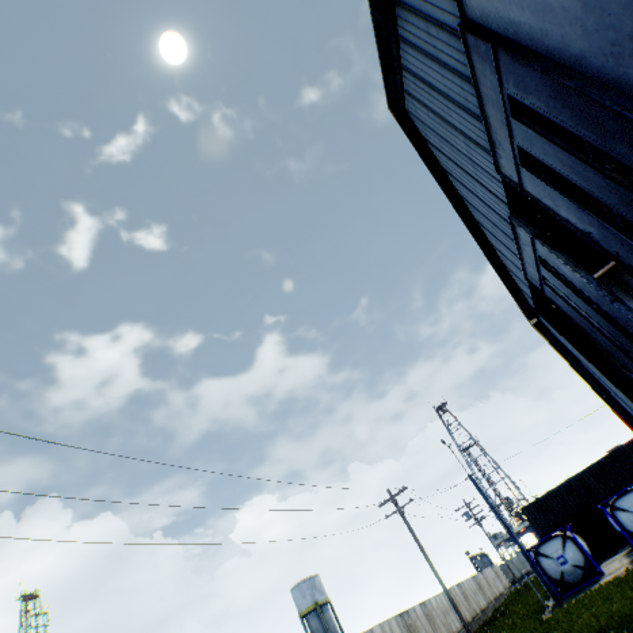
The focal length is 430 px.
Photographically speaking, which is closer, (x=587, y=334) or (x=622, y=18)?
(x=622, y=18)

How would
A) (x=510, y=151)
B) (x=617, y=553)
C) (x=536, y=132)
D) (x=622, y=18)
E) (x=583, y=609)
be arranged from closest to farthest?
(x=622, y=18), (x=536, y=132), (x=510, y=151), (x=583, y=609), (x=617, y=553)

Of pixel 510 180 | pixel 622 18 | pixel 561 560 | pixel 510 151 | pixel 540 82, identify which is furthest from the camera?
pixel 561 560

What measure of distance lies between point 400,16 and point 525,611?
32613 millimetres

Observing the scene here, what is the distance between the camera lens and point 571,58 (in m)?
7.32

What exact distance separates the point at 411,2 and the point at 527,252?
886cm

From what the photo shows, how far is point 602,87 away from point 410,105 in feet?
32.8

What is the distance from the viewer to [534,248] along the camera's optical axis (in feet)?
48.3

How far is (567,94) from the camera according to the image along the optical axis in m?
7.74

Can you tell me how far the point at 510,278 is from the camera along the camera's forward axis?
20.8 meters

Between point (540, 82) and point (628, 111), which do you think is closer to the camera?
point (628, 111)

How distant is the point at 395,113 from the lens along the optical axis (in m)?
17.5

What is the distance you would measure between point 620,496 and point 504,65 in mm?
26262

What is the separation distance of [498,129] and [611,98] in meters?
4.23

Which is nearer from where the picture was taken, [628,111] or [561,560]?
[628,111]

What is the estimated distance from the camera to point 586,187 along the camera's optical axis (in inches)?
364

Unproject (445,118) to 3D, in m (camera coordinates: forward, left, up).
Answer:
(14.08, -4.06, 6.13)

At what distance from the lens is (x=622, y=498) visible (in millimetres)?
24454

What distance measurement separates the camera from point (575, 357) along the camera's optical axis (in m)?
21.1

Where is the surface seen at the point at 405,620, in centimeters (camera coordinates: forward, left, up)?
(2668, -584, -1980)

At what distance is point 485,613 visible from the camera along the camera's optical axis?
39.1 m

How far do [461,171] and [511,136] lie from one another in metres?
5.92

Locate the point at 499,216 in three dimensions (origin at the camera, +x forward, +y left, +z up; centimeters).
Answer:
(1613, -672, 359)
